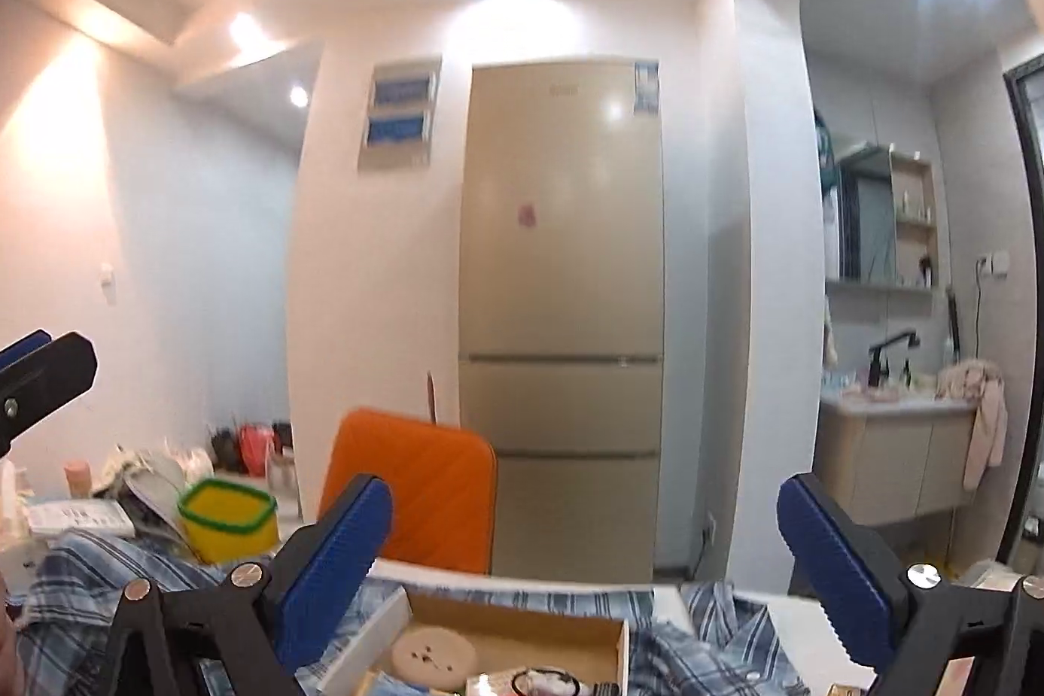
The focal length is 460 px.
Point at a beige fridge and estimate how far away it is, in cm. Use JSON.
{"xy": [559, 354], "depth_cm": 114.1}
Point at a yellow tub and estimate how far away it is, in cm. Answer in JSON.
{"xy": [238, 524], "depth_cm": 40.4}
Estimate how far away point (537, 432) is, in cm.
114.9
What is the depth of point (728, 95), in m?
1.317
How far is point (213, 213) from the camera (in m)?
2.273
